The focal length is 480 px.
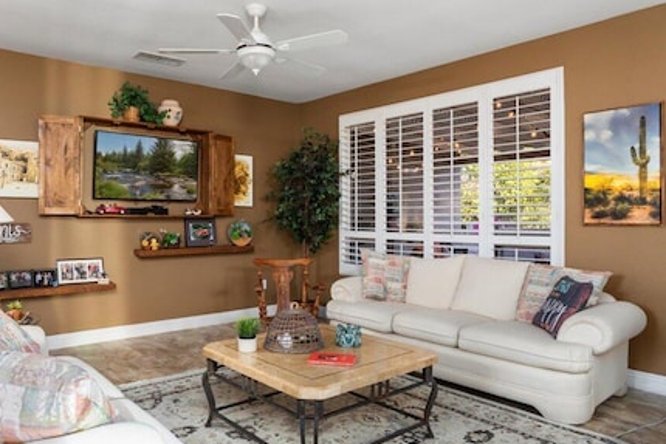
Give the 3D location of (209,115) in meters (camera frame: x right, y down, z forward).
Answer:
(-1.51, -1.30, 5.69)

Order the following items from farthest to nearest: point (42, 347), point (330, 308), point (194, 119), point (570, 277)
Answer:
point (194, 119) → point (330, 308) → point (570, 277) → point (42, 347)

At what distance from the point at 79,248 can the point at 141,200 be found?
0.82 meters

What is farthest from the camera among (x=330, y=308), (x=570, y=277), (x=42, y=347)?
(x=330, y=308)

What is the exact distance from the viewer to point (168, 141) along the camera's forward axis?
5233 millimetres

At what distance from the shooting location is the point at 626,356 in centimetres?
373

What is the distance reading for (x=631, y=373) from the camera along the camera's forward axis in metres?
3.96

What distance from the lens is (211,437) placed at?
108 inches

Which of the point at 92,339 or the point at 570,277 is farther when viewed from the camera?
the point at 92,339

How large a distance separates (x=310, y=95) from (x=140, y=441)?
551cm

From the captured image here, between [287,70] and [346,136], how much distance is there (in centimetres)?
132

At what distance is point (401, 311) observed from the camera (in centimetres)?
408

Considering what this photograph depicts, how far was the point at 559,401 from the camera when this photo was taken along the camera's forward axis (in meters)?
3.14

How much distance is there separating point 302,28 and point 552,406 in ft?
10.7

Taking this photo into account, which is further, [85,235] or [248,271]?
[248,271]

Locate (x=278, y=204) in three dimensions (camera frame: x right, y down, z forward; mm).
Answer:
(-756, -232, 6398)

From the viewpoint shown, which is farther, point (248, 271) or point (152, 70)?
point (248, 271)

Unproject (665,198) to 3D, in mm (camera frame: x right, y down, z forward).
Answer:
(2398, -174, 3827)

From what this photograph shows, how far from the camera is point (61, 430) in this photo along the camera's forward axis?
3.87 feet

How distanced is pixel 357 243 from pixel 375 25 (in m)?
2.77

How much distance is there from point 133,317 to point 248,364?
3.00m

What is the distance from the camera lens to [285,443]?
2.69m

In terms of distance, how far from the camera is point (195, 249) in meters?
5.39
